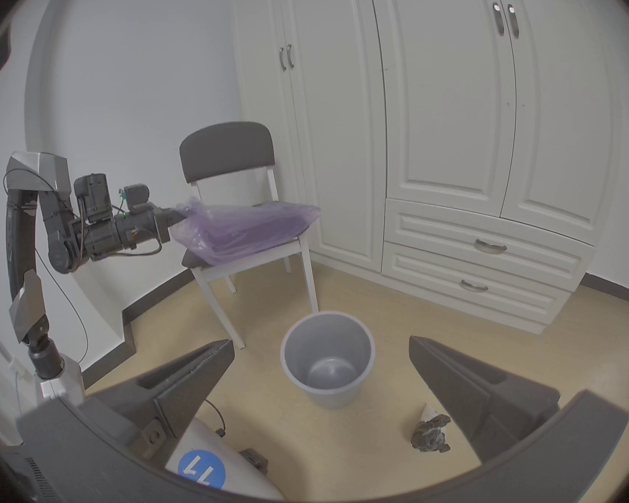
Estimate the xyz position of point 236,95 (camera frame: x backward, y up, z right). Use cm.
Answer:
(-98.7, 102.3, -52.1)

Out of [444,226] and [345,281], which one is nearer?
[444,226]

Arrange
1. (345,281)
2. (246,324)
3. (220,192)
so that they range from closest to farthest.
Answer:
(246,324) → (345,281) → (220,192)

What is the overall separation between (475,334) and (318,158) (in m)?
0.975

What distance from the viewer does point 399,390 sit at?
0.494 meters

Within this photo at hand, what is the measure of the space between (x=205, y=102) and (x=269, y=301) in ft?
4.003

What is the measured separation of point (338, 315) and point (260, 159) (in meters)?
0.677

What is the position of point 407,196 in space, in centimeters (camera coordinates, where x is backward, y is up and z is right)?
(-61.7, 19.4, 32.9)

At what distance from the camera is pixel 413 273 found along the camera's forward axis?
2.479ft

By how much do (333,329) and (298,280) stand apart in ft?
1.650

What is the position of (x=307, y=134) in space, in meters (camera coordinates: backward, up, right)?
(-0.739, 0.497, -0.033)

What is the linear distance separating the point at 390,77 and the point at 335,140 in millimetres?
307

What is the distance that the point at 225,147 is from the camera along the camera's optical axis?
2.199 feet

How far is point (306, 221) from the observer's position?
566 millimetres

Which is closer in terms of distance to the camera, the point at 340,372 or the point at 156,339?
the point at 340,372

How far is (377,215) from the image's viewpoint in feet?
2.407

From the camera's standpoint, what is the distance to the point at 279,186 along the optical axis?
101.1cm

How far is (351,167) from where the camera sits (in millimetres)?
697

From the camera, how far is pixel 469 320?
25.23 inches

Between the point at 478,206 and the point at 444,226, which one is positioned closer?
the point at 478,206

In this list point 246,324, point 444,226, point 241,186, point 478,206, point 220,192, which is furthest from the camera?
point 241,186

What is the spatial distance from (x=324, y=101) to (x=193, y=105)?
82.5 centimetres

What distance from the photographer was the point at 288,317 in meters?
0.822
